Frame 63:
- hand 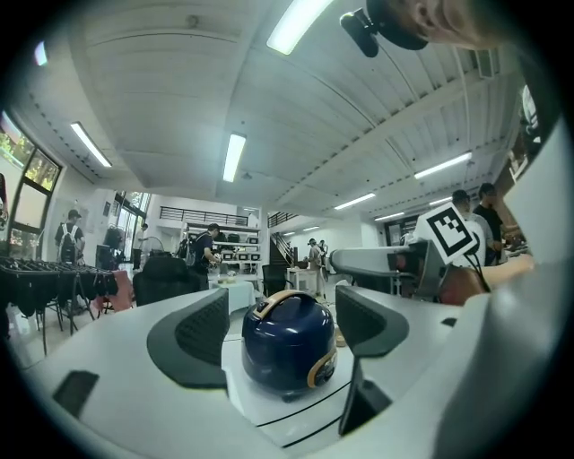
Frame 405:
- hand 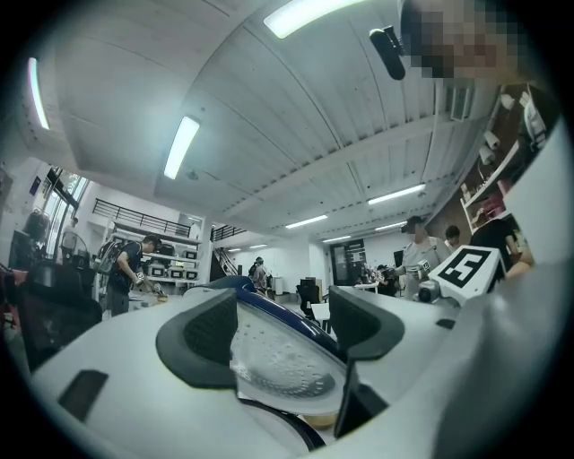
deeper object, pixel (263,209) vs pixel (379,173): pixel (263,209)
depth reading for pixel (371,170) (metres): 2.2
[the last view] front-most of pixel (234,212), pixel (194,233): pixel (234,212)
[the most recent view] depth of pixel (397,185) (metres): 2.5
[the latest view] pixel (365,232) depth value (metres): 4.6
